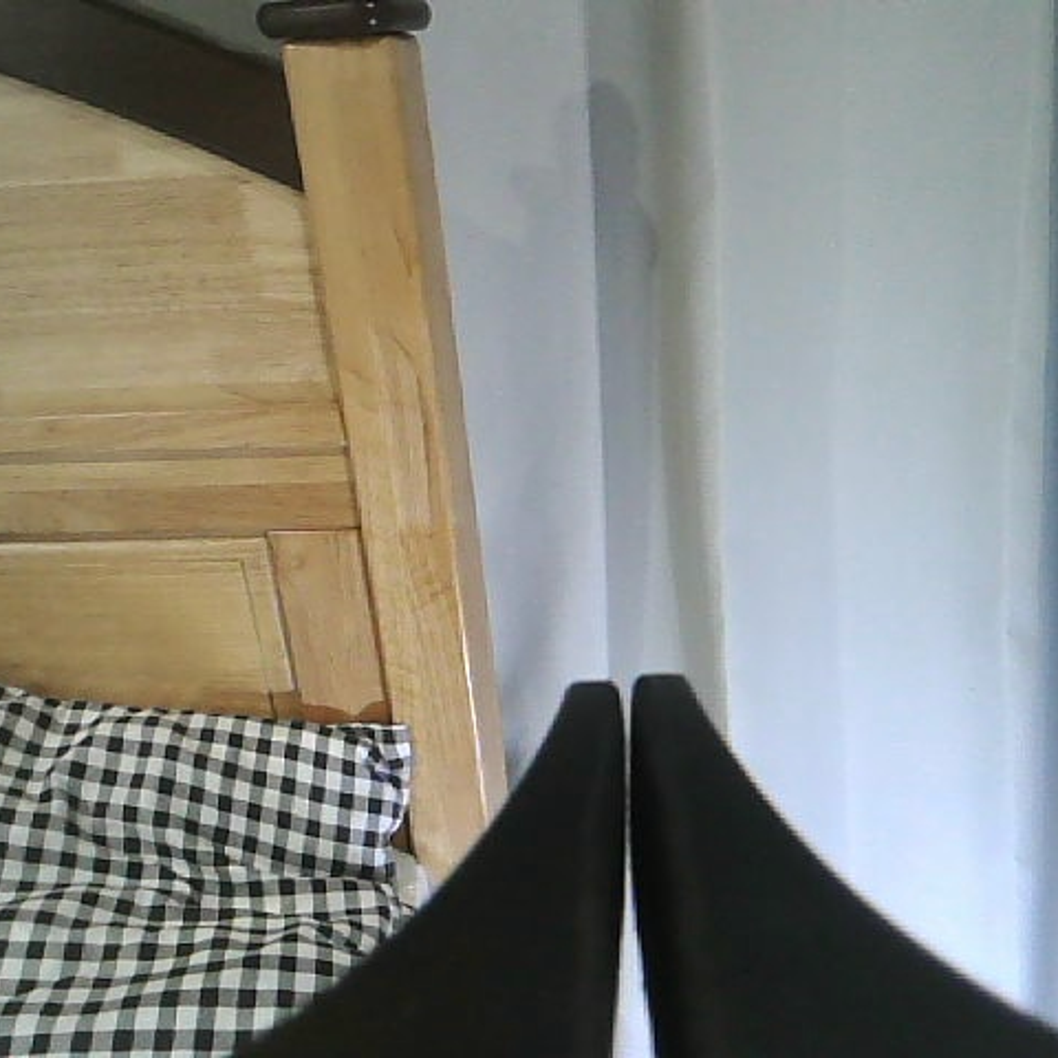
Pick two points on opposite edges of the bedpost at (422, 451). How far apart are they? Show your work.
True span ≈ 7.2 cm
Endpoints: (352, 463), (465, 445)
Apparent span = √((465 - 352)² + (463 - 445)²) = 114 px
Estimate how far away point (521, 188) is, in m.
0.759
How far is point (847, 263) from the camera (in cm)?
74.1
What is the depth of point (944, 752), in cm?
81.9
